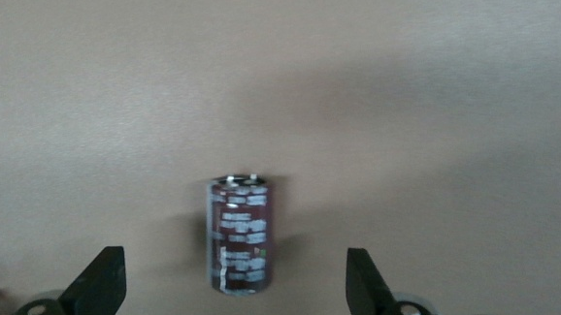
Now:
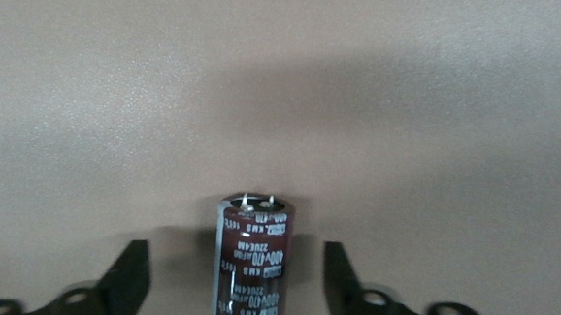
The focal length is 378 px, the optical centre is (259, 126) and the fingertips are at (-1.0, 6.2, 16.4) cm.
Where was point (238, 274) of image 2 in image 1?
[225, 241]
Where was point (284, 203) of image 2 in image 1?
[267, 180]
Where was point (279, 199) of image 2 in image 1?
[262, 177]
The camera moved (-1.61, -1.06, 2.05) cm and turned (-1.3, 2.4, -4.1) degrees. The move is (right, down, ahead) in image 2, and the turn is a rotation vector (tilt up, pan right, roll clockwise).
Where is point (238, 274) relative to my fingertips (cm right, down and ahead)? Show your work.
In image 1: (225, 241)
Lens distortion: small
Corrected for the turn = (225, 241) rotated by (1.3, -2.4, 4.1) degrees = (201, 229)
Disparity in y = 229 - 274 = -45 px
Pixels from centre = 229 - 126 = 103 px
Depth = (focal length · move down - pixels from centre · move ahead) / disparity = (378 · (-1.06) - 103 · 2.05) / (-45) = (-400.68 - 211.15) / (-45) = -611.83 / (-45) = 13.6 cm
Right of the camera = (x - centre x) · depth / focal length = (238 - 259) · 13.6 / 378 = -0.8 cm
Down from the camera = (y - centre y) · depth / focal length = (274 - 126) · 13.6 / 378 = 5.3 cm
From the fingertips = (right, down, depth) - fingertips = (-0.8, 5.3, 13.6) - (-1.0, 6.2, 16.4) = (0.2, -0.9, -2.8) cm
Between the fingers? maybe
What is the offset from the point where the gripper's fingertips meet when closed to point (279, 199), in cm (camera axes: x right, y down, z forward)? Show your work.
In image 1: (262, 177)
Lens distortion: small
Corrected for the turn = (262, 177) rotated by (1.3, -2.4, 4.1) degrees = (243, 168)
Disparity in x = 243 - 279 = -36 px
Pixels from centre = 243 - 259 = -16 px
Depth = (focal length · move right - pixels from centre · move ahead) / disparity = (378 · (-1.61) - (-16) · 2.05) / (-36) = (-608.58 - (-32.8)) / (-36) = -575.78 / (-36) = 16.0 cm
Right of the camera = (x - centre x) · depth / focal length = (279 - 259) · 16.0 / 378 = 0.8 cm
Down from the camera = (y - centre y) · depth / focal length = (199 - 126) · 16.0 / 378 = 3.1 cm
From the fingertips = (right, down, depth) - fingertips = (0.8, 3.1, 16.0) - (-1.0, 6.2, 16.4) = (1.8, -3.1, -0.4) cm
Between the fingers? no
